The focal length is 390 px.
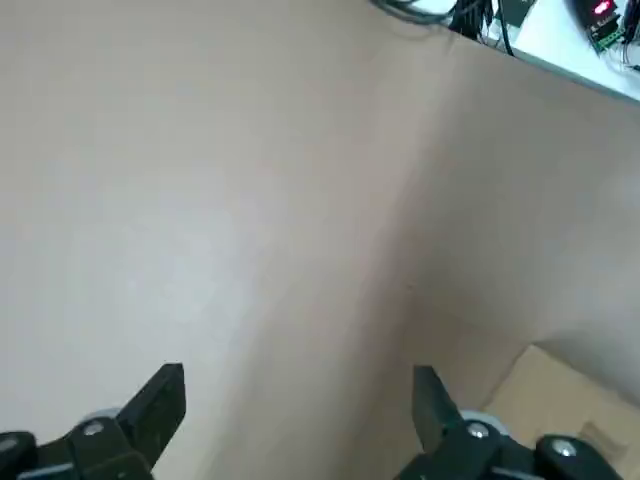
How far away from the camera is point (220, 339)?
1.605 ft

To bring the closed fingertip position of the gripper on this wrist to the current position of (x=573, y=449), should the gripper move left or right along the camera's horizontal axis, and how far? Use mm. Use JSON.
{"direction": "right", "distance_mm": 65}

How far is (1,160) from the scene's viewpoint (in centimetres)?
46.6

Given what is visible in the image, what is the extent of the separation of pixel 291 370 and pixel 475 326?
0.239 m

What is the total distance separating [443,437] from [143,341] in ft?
1.548

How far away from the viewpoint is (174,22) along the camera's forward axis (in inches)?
17.70

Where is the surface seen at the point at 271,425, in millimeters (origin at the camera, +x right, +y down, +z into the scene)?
(-65, 233, 501)

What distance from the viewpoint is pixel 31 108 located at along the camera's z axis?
46.0cm

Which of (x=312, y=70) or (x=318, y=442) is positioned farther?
(x=318, y=442)

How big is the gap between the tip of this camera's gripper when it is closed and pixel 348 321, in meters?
0.336

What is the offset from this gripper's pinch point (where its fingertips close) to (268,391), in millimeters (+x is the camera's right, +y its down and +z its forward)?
(-60, 137, 340)

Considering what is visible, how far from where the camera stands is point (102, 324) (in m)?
0.488

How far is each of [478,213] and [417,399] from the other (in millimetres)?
389

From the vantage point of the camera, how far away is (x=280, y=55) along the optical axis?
45.3 centimetres

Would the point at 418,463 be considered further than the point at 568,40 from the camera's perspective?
No

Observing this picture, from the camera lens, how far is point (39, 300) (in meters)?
0.484

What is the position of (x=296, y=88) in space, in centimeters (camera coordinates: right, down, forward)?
(-3.0, -18.6, 45.7)

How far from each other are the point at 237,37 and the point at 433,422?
470 mm

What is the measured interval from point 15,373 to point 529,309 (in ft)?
2.163

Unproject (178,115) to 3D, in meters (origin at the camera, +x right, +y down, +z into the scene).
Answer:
(-0.171, -0.155, 0.461)

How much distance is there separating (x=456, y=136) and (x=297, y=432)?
1.384 feet

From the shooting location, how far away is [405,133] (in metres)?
0.462

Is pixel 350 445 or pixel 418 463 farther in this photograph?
pixel 350 445

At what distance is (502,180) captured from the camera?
0.467 metres

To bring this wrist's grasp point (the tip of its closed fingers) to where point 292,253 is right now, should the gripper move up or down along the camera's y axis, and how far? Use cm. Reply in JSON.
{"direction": "up", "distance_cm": 4.1}
